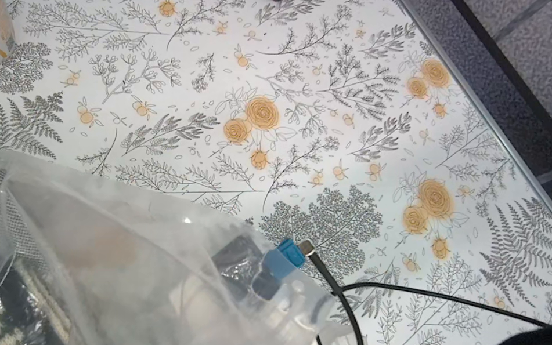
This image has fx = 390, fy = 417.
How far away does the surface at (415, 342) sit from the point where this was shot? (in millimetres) 426
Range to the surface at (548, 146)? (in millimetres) 635
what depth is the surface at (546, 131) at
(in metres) 0.630
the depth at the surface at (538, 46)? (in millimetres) 609
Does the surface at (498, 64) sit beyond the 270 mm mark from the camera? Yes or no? Yes.
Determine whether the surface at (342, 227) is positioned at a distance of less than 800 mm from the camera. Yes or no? Yes.
